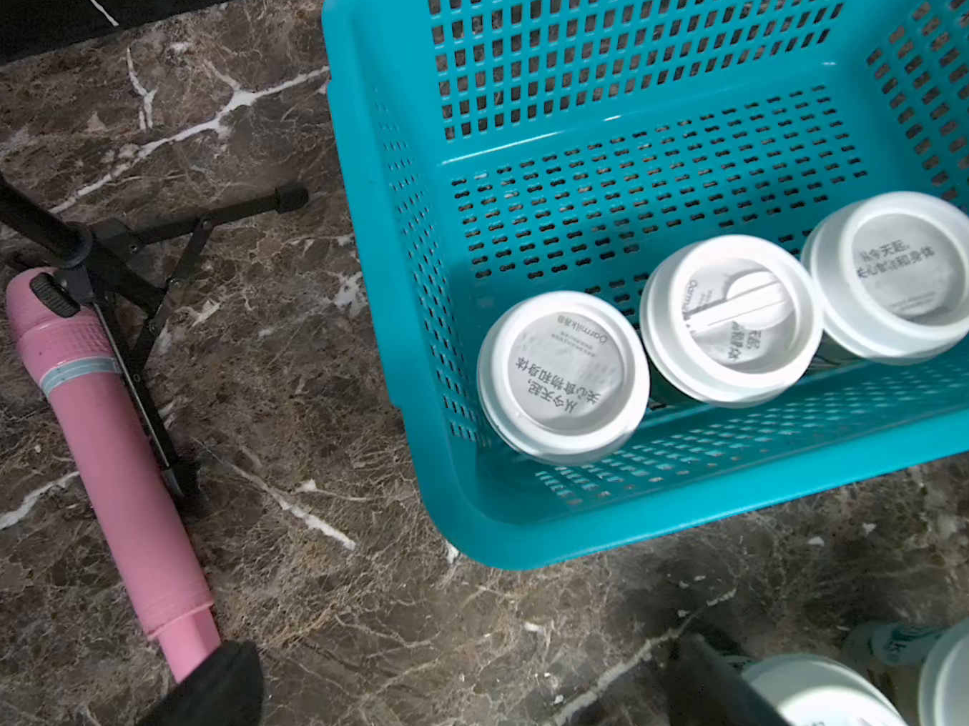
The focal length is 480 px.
In the gripper's own frame, where vertically is the basket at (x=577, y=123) compared with the gripper's line of pointing, in m? A rough figure will do. Answer in a sentence.

Aligning the fingers with the basket, as seen in the wrist camera, takes a vertical move of 0.09 metres up.

How far are the gripper fingertips from the yogurt cup at (x=563, y=359), in m? A rough figure will do. Answer in a sentence.

The Euclidean distance from the gripper fingertips to the yogurt cup at (x=563, y=359) is 0.14 metres.

How far sideways must you move the gripper to be aligned with the basket, in m? A rough figure will do. Answer in a sentence.

Measured left/right from the fingertips, the basket sits 0.07 metres to the right.

I need the approach-axis distance from the fingertips to the basket. Use m. A rough figure will do. Answer in a sentence.

Only counting the approach direction, the basket is forward of the fingertip plane by 0.29 metres.

